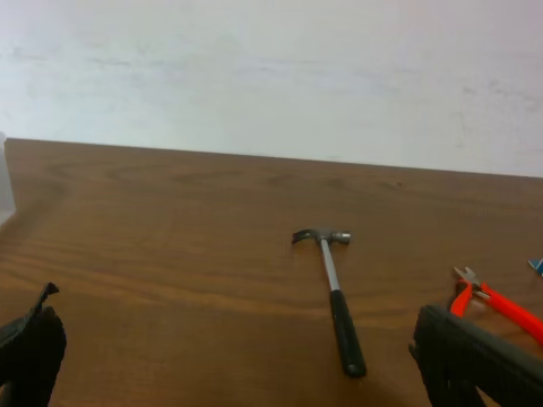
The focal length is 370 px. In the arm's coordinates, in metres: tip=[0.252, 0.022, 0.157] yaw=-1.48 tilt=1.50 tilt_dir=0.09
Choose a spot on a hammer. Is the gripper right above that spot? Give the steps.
Hammer: at (335, 294)
Where the gripper would land: below the picture
Offset right in the picture ≈ 0.092 m
Offset up in the picture ≈ 0.188 m
Picture right, in the arm's axes = (cos(yaw), sin(yaw)) = (cos(-1.48), sin(-1.48)) = (0.091, -0.996)
Picture up, in the arm's axes = (-sin(yaw), cos(yaw)) = (0.996, 0.091)
Move = offset right · picture right + offset up · picture up = 0.092 · (0.091, -0.996) + 0.188 · (0.996, 0.091) = (0.196, -0.075) m
Goal = tip + move = (0.252, 0.022) + (0.196, -0.075) = (0.448, -0.053) m
Length of the move = √(0.196² + (-0.075)²) = 0.210 m
Lined up (within 0.02 m)? 0.210 ≥ 0.02, so no
